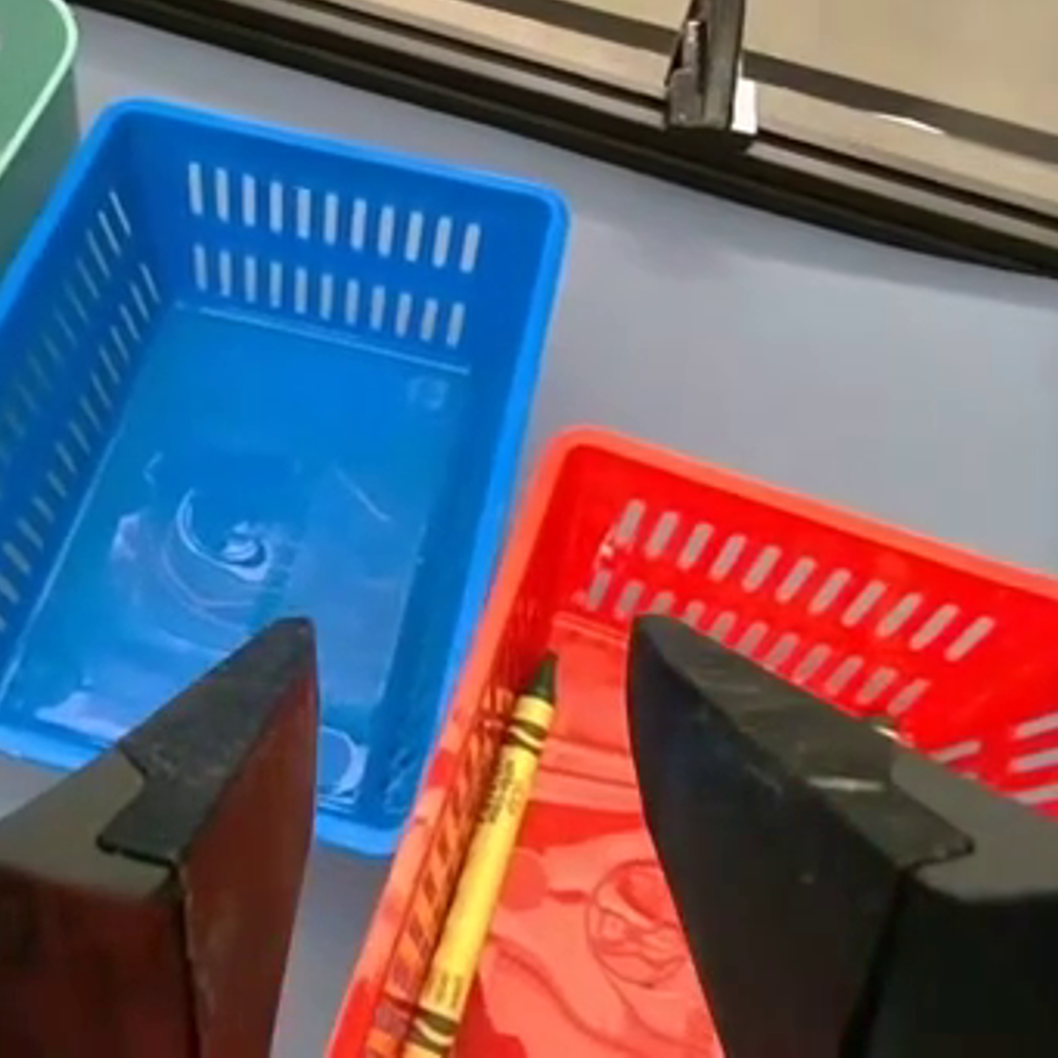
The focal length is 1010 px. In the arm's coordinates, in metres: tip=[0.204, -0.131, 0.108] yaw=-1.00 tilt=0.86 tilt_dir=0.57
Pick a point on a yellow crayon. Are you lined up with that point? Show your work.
Yellow crayon: at (482, 854)
Going straight down, the gripper lands at: (453, 796)
Gap right in the picture ≈ 0.009 m
Gap up in the picture ≈ -0.001 m
Picture right, in the arm's axes = (cos(yaw), sin(yaw)) = (cos(-1.00), sin(-1.00)) = (0.540, -0.841)
Picture up, in the arm's axes = (-sin(yaw), cos(yaw)) = (0.841, 0.540)
Move = gap right * picture right + gap up * picture up = 0.009 * (0.540, -0.841) + (-0.001) * (0.841, 0.540) = (0.004, -0.008) m
New position = tip + move = (0.204, -0.131) + (0.004, -0.008) = (0.208, -0.139) m
Distance to move = sqrt(0.004^2 + (-0.008)^2) = 0.009 m
Lined up (within 0.02 m)? 0.009 < 0.02, so yes
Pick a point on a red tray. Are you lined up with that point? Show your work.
Red tray: at (591, 898)
Going straight down, the gripper lands at: (453, 796)
Gap right in the picture ≈ 0.031 m
Gap up in the picture ≈ -0.008 m
Picture right, in the arm's axes = (cos(yaw), sin(yaw)) = (cos(-1.00), sin(-1.00)) = (0.540, -0.841)
Picture up, in the arm's axes = (-sin(yaw), cos(yaw)) = (0.841, 0.540)
Move = gap right * picture right + gap up * picture up = 0.031 * (0.540, -0.841) + (-0.008) * (0.841, 0.540) = (0.010, -0.030) m
New position = tip + move = (0.204, -0.131) + (0.010, -0.030) = (0.214, -0.161) m
Distance to move = sqrt(0.010^2 + (-0.030)^2) = 0.032 m
Lined up (within 0.02 m)? 0.032 >= 0.02, so no
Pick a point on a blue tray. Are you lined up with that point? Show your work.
Blue tray: at (224, 473)
Going straight down, the gripper lands at: (453, 796)
Gap right in the picture ≈ -0.052 m
Gap up in the picture ≈ 0.091 m
Picture right, in the arm's axes = (cos(yaw), sin(yaw)) = (cos(-1.00), sin(-1.00)) = (0.540, -0.841)
Picture up, in the arm's axes = (-sin(yaw), cos(yaw)) = (0.841, 0.540)
Move = gap right * picture right + gap up * picture up = -0.052 * (0.540, -0.841) + 0.091 * (0.841, 0.540) = (0.048, 0.093) m
New position = tip + move = (0.204, -0.131) + (0.048, 0.093) = (0.252, -0.038) m
Distance to move = sqrt(0.048^2 + 0.093^2) = 0.105 m
Lined up (within 0.02 m)? 0.105 >= 0.02, so no
